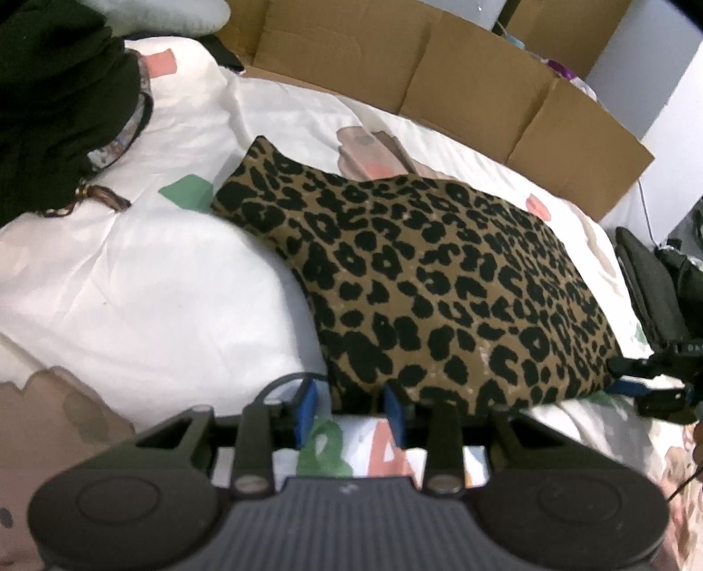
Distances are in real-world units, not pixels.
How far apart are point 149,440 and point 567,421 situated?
257 mm

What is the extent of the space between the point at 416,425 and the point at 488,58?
527 mm

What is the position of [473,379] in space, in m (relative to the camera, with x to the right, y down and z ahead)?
(0.069, 0.052, 0.172)

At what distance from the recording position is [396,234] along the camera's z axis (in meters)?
0.220

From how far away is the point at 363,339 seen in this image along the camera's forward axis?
0.168m

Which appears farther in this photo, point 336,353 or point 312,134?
point 312,134

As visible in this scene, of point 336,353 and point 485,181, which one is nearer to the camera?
point 336,353

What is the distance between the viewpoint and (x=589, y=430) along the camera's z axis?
19.4 cm

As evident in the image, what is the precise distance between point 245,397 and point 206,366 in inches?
1.00

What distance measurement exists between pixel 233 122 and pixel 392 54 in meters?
0.326

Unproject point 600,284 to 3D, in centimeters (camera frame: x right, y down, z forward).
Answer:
(33.2, -0.7, 34.8)

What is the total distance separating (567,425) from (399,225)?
0.197 meters

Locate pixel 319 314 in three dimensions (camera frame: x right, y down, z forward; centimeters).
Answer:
(-1.7, 1.5, 17.3)

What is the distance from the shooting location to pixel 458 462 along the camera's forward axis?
0.203ft

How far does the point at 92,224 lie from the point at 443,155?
399mm

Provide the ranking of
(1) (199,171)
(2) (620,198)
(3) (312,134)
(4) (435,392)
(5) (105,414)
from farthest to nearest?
(2) (620,198) → (3) (312,134) → (1) (199,171) → (4) (435,392) → (5) (105,414)

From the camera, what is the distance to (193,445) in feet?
0.219

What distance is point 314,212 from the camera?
0.742ft

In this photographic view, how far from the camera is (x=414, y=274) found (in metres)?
0.205

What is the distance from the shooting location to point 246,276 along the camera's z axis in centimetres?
19.0

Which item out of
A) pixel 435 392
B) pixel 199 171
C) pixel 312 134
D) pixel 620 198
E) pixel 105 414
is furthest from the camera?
pixel 620 198

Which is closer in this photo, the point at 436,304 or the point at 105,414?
the point at 105,414

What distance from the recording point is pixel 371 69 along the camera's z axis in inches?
18.62
